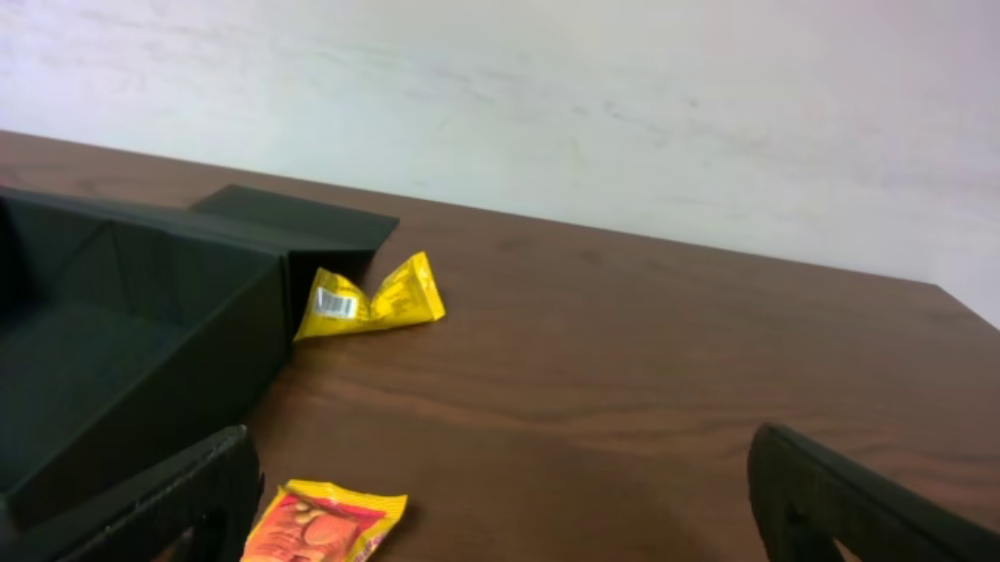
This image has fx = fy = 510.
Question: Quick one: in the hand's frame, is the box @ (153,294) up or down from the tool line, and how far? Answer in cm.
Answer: down by 8

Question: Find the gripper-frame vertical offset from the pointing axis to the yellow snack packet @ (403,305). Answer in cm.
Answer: down by 11

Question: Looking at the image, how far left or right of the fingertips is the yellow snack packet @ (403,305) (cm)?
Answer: left by 7

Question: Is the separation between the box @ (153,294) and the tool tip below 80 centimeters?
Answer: yes

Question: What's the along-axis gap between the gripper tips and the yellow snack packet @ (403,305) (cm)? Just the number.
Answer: 27

